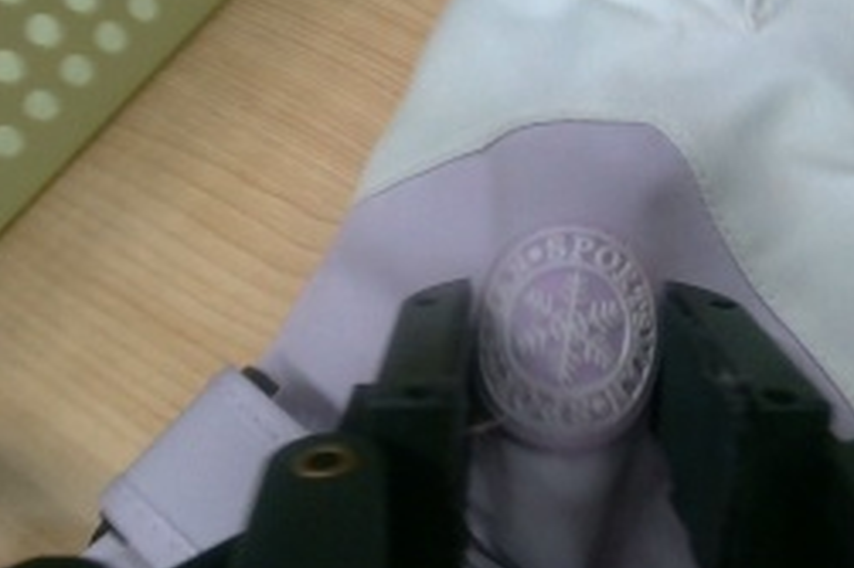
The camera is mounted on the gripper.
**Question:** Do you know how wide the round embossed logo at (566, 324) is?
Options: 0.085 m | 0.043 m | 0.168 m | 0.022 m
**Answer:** 0.022 m

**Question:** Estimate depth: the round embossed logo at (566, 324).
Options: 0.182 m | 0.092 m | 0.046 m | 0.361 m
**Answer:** 0.092 m

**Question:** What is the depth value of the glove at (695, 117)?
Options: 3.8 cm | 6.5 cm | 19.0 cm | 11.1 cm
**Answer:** 11.1 cm

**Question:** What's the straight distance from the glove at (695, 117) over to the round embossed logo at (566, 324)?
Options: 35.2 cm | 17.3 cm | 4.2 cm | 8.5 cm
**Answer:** 4.2 cm

